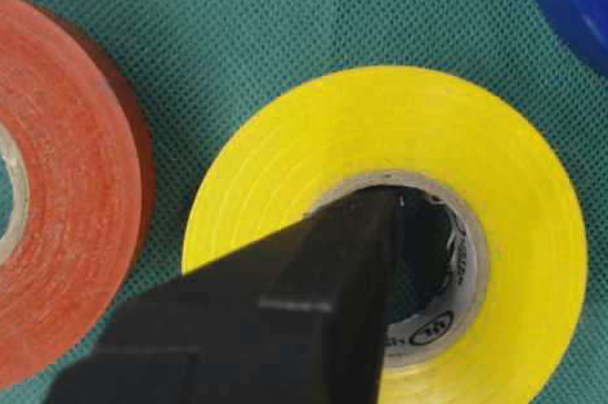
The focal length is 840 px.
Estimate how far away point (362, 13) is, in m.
0.166
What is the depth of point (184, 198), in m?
0.165
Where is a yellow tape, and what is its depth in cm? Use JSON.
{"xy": [348, 125], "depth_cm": 14.9}
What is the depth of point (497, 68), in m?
0.170
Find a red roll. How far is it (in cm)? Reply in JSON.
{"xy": [58, 110], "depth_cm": 14.4}
